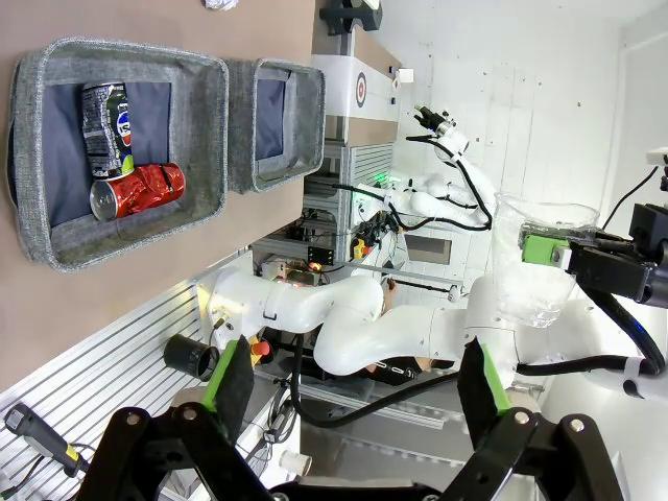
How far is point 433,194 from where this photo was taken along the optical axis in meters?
2.43

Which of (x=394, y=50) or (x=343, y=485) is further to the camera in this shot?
(x=394, y=50)

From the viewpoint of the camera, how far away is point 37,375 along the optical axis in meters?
0.45

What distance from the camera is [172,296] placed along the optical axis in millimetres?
769

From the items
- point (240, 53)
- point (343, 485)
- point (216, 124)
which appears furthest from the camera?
point (240, 53)

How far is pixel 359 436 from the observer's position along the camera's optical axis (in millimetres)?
3280

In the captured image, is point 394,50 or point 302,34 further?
point 394,50

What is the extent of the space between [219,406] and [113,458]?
0.129 feet

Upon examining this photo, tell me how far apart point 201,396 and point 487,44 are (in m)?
3.55

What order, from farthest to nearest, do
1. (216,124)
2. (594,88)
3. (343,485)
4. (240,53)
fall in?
(594,88) → (240,53) → (216,124) → (343,485)

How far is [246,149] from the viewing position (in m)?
0.56

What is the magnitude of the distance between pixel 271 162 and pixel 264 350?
1.690 ft

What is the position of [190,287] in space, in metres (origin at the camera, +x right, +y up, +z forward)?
(-0.336, -0.073, 0.824)

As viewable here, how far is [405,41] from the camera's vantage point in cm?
304.7

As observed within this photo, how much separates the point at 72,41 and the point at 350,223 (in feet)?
5.71

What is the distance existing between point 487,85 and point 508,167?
2.471ft

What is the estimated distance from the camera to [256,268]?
266.1 centimetres

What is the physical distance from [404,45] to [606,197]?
2294mm

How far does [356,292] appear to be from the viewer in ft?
2.79

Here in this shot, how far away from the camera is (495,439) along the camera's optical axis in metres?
0.09

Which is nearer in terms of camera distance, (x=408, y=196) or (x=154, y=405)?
(x=154, y=405)

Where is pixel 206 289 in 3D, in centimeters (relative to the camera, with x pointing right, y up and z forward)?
(-31.4, -8.1, 86.9)

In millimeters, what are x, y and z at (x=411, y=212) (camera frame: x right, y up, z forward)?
(370, 216, 1856)
